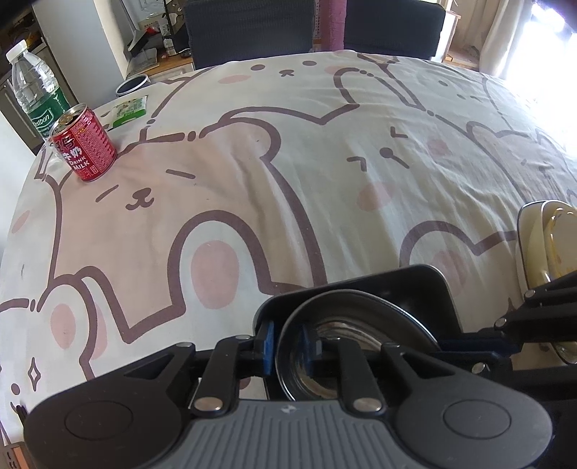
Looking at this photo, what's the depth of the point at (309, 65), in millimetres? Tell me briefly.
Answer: The point at (309, 65) sits about 365 mm away.
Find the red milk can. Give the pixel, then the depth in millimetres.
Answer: (84, 144), 228 mm
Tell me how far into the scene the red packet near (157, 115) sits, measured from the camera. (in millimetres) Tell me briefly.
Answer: I can't tell, because I don't see any red packet.
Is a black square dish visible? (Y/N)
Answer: Y
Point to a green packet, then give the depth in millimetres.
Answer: (130, 108), 329 mm
